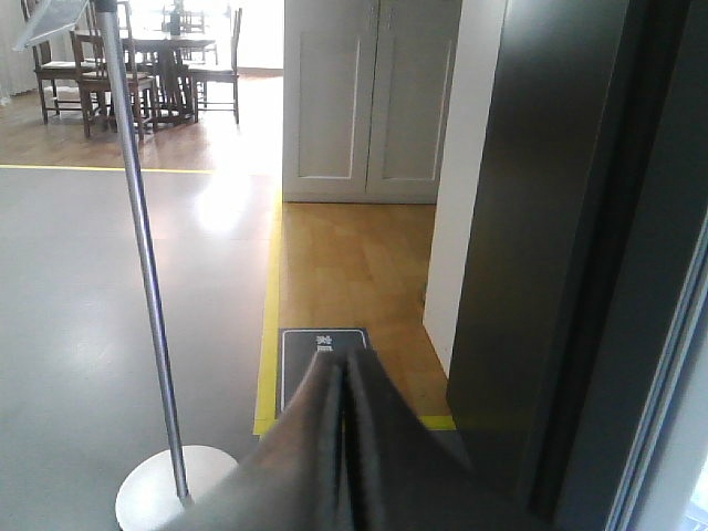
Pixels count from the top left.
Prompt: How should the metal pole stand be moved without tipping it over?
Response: Grip the pole firmly, keep it upright and move it slowly so the base stays steady.

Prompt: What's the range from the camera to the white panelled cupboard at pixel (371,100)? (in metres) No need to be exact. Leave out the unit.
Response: 3.0

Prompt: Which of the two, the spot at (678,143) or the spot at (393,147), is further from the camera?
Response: spot at (393,147)

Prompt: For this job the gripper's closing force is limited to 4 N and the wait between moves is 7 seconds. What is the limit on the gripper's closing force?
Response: 4 N

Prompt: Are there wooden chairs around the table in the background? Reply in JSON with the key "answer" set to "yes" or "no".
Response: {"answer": "yes"}

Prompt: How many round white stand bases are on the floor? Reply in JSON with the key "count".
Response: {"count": 1}

